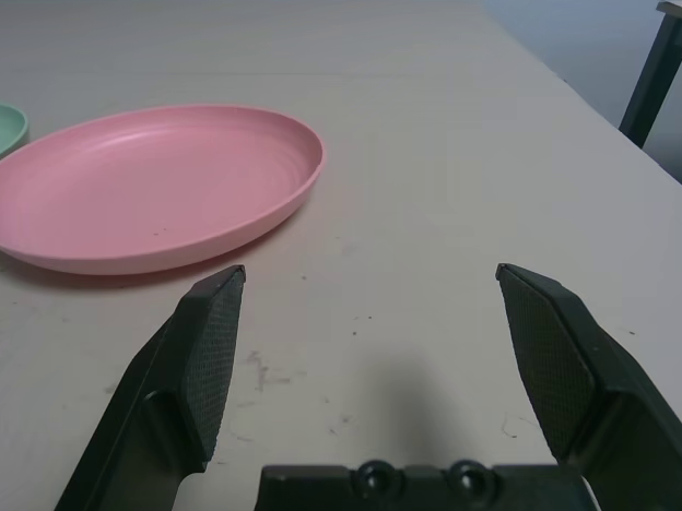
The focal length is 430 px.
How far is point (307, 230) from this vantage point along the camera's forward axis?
0.251 metres

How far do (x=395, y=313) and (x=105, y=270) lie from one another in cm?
13.9

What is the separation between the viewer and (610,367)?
0.081 m

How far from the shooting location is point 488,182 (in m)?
0.286

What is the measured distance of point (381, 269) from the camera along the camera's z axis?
8.92 inches

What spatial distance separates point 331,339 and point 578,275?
131 mm

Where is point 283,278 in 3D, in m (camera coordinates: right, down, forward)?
(-0.030, 0.012, 0.222)

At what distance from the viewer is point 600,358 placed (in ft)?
0.271

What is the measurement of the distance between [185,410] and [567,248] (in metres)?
0.222

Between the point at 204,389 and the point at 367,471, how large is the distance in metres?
0.043

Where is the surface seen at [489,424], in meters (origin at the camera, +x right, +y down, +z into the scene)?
(0.055, 0.063, 0.161)

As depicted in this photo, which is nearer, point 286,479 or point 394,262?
point 286,479

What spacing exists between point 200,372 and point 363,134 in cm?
28.0

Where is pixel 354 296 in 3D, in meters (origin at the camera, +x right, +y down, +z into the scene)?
(0.007, 0.020, 0.212)

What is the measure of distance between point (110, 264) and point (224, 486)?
0.116 meters

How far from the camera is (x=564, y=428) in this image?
0.088 metres

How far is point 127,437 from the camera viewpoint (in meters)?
0.069

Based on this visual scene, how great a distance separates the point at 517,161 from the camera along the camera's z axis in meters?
0.306

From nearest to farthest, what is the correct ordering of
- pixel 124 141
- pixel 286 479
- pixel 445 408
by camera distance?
pixel 286 479
pixel 445 408
pixel 124 141

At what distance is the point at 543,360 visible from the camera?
0.099 metres

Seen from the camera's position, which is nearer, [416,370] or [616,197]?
[416,370]

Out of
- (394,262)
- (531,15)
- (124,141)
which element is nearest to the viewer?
(394,262)

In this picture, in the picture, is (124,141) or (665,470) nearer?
(665,470)
